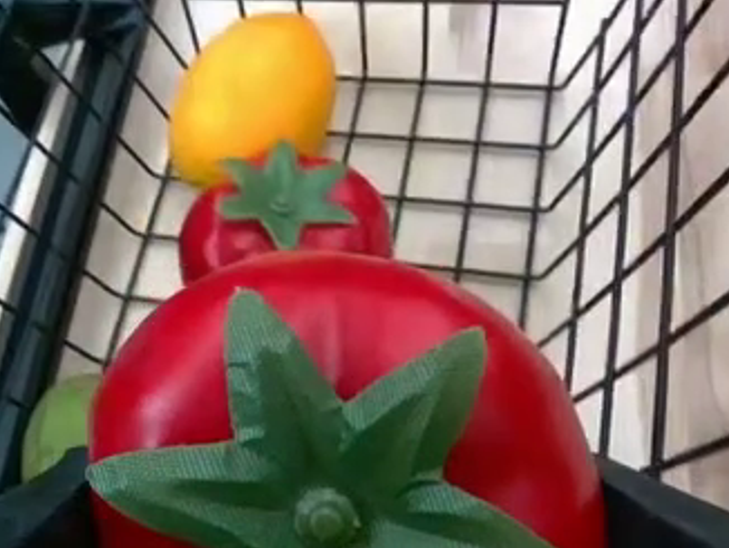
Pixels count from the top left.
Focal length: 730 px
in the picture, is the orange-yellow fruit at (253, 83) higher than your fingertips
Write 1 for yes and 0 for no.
1
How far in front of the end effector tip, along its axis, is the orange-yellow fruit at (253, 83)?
6.7 inches
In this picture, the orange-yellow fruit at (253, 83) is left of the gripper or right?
Left
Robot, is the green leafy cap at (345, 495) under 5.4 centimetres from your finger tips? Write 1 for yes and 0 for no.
1
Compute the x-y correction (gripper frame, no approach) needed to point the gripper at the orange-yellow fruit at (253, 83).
Left: 0.6 inches, up: 2.3 inches
